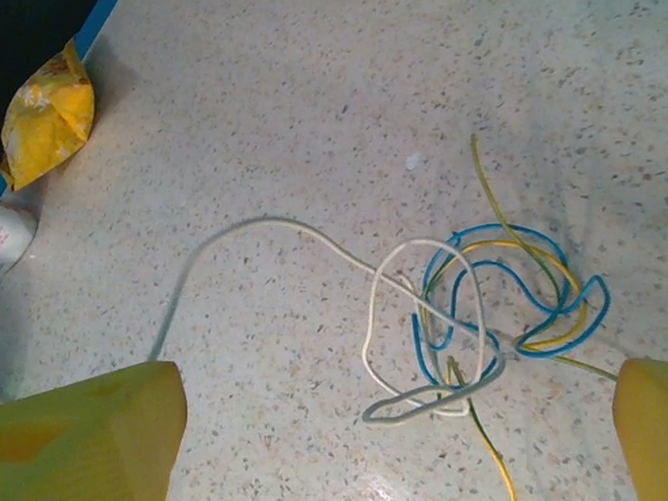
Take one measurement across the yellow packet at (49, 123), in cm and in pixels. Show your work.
Real size ≈ 7.4 cm
Edge pixels: (18, 89), (76, 152)
Apparent size = √((76 - 18)² + (152 - 89)²) = 86 px
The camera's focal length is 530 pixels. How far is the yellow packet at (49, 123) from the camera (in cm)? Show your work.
Depth = focal length · real size / apparent size = 530 · 7.4 / 86 = 45.6 cm
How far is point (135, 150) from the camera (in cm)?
42.4
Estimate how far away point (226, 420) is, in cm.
27.3
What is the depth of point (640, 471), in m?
0.09
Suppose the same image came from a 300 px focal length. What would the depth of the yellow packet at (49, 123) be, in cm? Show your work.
Depth = focal length · real size / apparent size = 300 · 7.4 / 86 = 25.8 cm
